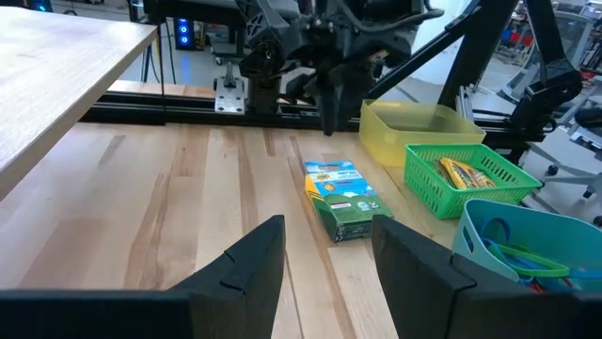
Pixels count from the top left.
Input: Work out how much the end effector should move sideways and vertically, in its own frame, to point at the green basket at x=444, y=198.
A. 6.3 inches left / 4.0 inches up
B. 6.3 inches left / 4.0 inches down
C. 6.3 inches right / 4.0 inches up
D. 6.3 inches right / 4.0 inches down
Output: D. 6.3 inches right / 4.0 inches down
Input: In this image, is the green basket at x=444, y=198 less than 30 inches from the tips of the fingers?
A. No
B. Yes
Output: B. Yes
